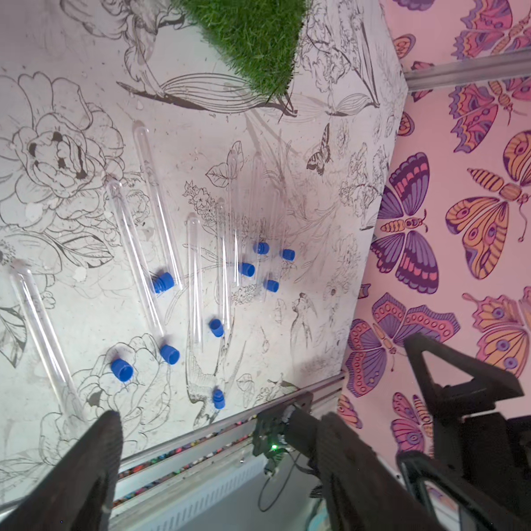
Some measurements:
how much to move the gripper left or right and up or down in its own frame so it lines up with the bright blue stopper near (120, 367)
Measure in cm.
9.3 cm left, 11.7 cm down

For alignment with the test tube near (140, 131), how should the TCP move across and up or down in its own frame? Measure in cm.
7.1 cm left, 6.5 cm up

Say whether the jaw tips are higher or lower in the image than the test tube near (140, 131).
lower

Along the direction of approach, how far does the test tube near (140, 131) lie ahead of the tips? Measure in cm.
around 21.6 cm

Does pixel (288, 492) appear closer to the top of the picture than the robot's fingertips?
no

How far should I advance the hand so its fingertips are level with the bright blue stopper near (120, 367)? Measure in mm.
around 139 mm

